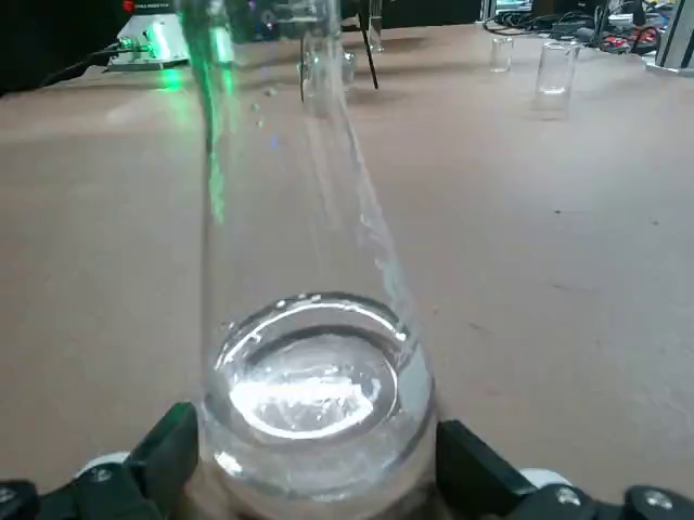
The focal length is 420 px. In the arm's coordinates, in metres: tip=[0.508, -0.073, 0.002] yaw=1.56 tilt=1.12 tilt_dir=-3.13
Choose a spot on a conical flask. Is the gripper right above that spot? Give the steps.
Conical flask: pixel (309, 367)
Going straight down, the gripper lands at: (325, 408)
Offset right in the picture ≈ -0.006 m
Offset up in the picture ≈ 0.011 m
Picture right, in the arm's axes = (cos(yaw), sin(yaw)) = (cos(1.56), sin(1.56)) = (0.011, 1.000)
Picture up, in the arm's axes = (-sin(yaw), cos(yaw)) = (-1.000, 0.011)
Move = offset right · picture right + offset up · picture up = -0.006 · (0.011, 1.000) + 0.011 · (-1.000, 0.011) = (-0.011, -0.006) m
Target = tip + move = (0.508, -0.073) + (-0.011, -0.006) = (0.497, -0.079) m
Distance to move = √((-0.011)² + (-0.006)²) = 0.013 m
Lined up (within 0.02 m)? 0.013 < 0.02, so yes
